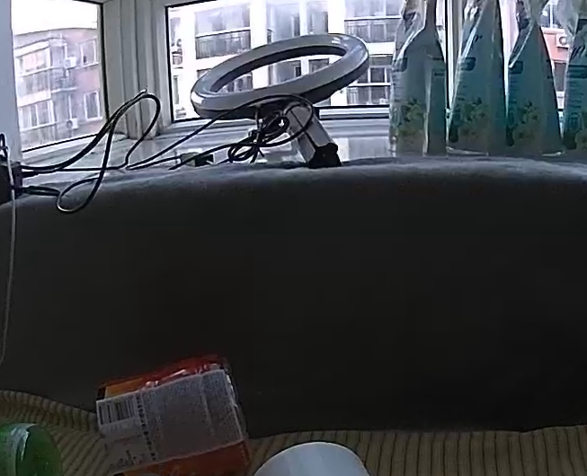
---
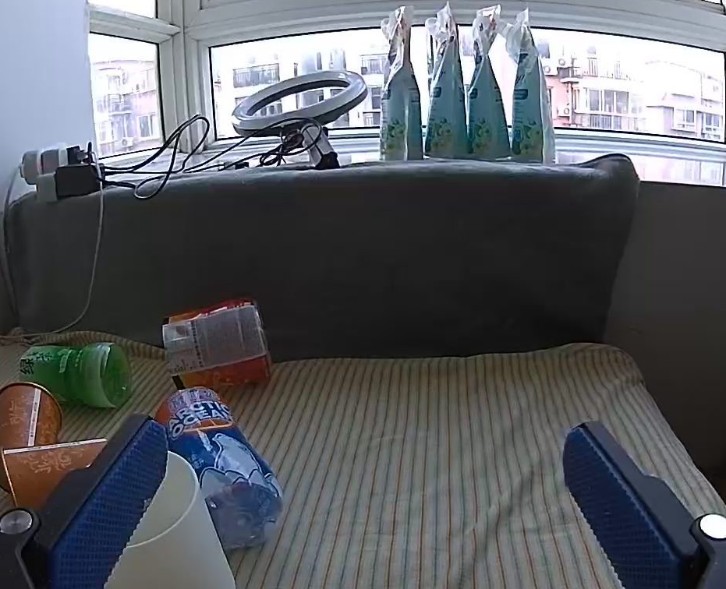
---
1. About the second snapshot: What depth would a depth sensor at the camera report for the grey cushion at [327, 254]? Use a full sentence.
The estimated depth of the grey cushion at [327, 254] from the camera is 52.2 cm.
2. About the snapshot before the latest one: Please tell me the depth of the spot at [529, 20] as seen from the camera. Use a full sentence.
Relative to the camera, the spot at [529, 20] sits at a depth of 52.0 cm.
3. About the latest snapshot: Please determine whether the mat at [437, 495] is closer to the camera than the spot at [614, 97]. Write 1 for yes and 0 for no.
1
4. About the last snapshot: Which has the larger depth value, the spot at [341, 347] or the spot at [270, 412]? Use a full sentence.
Between the spot at [270, 412] and the spot at [341, 347], the one that lies farther from the camera is the spot at [341, 347].
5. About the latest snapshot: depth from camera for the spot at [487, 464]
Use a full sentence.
The spot at [487, 464] sits 33.8 cm from the camera.
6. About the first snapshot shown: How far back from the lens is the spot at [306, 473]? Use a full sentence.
From where the picture was taken, the spot at [306, 473] is about 26.7 cm away.
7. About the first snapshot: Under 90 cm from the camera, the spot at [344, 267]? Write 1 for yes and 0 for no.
1
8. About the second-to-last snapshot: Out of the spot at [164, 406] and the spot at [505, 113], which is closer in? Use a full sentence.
From the camera's viewpoint, the closer of the spot at [164, 406] and the spot at [505, 113] is the spot at [164, 406].
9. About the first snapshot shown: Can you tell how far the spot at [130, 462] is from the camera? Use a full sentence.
The spot at [130, 462] lies at roughly 33.2 cm from the camera.
